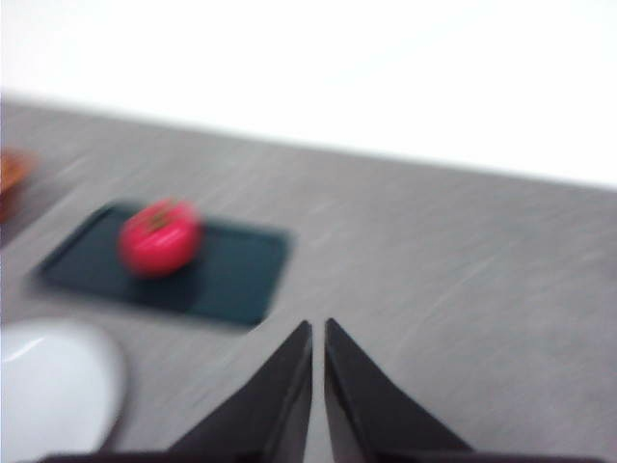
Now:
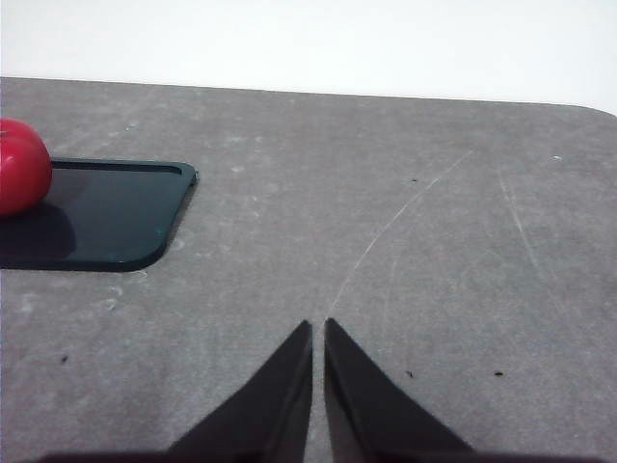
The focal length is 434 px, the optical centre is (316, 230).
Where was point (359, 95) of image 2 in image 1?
[432, 164]
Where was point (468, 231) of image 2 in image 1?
[494, 324]
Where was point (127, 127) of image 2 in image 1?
[244, 185]
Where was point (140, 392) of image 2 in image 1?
hidden
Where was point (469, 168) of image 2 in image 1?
[512, 260]
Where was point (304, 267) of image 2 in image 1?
[363, 339]
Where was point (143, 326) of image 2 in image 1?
hidden
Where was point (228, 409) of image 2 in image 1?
on the gripper
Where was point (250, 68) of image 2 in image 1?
[342, 132]
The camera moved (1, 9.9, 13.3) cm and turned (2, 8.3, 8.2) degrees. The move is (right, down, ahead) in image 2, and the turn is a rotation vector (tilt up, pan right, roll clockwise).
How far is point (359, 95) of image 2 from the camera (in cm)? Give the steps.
Same point in image 1: (432, 164)
Lens distortion: small
Corrected for the turn = (432, 164) rotated by (-2, -8.3, -8.2) degrees = (357, 170)
Shift in y = 170 − 95 = 75 px
Pixels from centre = 170 − 230 = -60 px
Depth = (focal length × move down − pixels from centre × move ahead) ÷ shift = (434 × 9.9 − (-60) × 13.3) ÷ 75 = (4296.6 − (-798)) ÷ 75 = 5094.6 ÷ 75 = 67.9 cm
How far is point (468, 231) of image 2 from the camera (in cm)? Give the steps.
Same point in image 1: (494, 324)
Lens distortion: small
Corrected for the turn = (494, 324) rotated by (-2, -8.3, -8.2) degrees = (437, 314)
Shift in y = 314 − 231 = 83 px
Pixels from centre = 314 − 230 = 84 px
Depth = (focal length × move down − pixels from centre × move ahead) ÷ shift = (434 × 9.9 − 84 × 13.3) ÷ 83 = (4296.6 − 1117.2) ÷ 83 = 3179.4 ÷ 83 = 38.3 cm
